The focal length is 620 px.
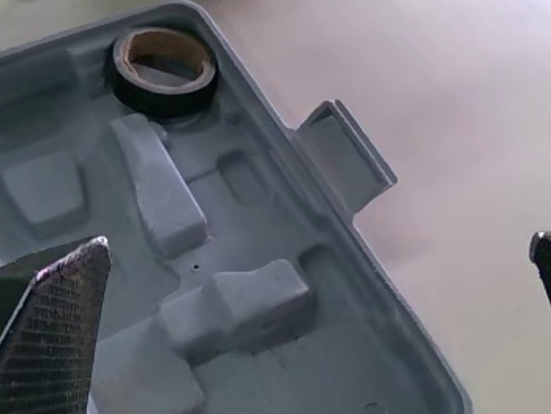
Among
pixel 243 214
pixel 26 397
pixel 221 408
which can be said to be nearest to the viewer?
pixel 26 397

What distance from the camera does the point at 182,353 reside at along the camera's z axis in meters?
0.198

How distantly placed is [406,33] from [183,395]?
0.629 ft

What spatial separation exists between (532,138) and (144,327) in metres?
0.183

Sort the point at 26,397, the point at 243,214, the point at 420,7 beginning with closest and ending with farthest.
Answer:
1. the point at 26,397
2. the point at 243,214
3. the point at 420,7

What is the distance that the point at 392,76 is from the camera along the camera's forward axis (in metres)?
0.274

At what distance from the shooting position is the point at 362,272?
8.35 inches

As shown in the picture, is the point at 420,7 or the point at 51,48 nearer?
the point at 51,48

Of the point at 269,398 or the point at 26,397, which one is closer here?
the point at 26,397

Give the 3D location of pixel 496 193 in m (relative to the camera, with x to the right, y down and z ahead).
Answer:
(0.090, -0.005, 0.252)

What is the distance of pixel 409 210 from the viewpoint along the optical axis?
241 mm

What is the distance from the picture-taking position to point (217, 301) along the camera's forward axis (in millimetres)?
200

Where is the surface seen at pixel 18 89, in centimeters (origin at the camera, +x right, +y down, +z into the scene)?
(-9.8, -4.5, 23.5)

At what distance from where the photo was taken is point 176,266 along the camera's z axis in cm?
21.2

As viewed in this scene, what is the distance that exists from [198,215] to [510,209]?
0.126m

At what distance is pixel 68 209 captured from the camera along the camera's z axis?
217 millimetres

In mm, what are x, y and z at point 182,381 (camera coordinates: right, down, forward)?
(-29, 55, 195)

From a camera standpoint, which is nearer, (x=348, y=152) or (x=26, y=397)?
(x=26, y=397)

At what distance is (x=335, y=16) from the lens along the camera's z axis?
11.33 inches

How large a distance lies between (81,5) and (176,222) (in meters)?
0.122

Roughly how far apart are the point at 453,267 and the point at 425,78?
0.303 ft

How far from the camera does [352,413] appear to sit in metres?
0.200

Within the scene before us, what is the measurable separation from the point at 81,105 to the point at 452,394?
170 millimetres
